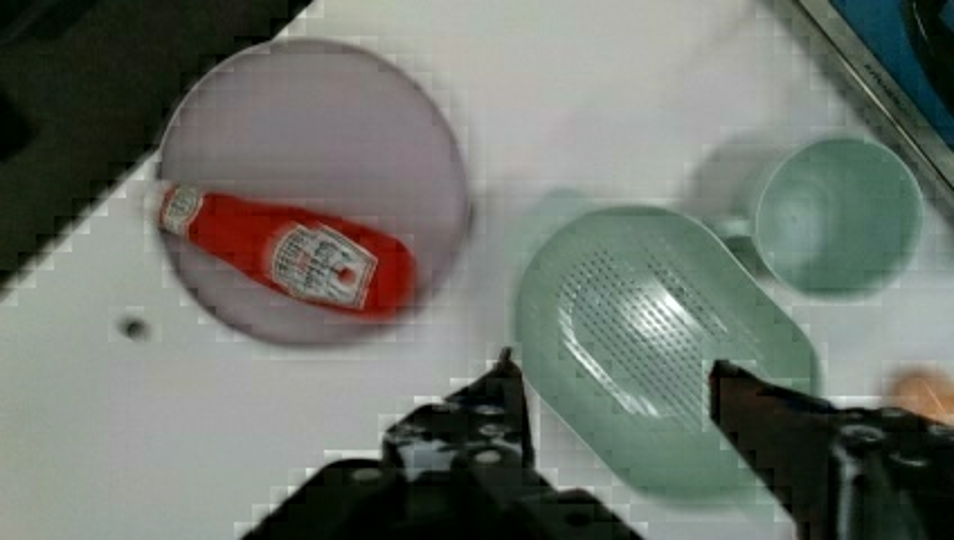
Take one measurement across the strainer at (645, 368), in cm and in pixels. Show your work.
Real size ≈ 18.3 cm
Edges: (579, 433), (746, 272)
Apparent size = √((746 - 579)² + (433 - 272)²) = 232 px
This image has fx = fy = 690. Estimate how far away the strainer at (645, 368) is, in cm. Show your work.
Depth = focal length · real size / apparent size = 690 · 18.3 / 232 = 54.4 cm
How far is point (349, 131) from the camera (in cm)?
56.6
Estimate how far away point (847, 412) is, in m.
0.13
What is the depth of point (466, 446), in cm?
11.4
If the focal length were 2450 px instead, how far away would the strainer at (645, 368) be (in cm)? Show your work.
Depth = focal length · real size / apparent size = 2450 · 18.3 / 232 = 193.3 cm
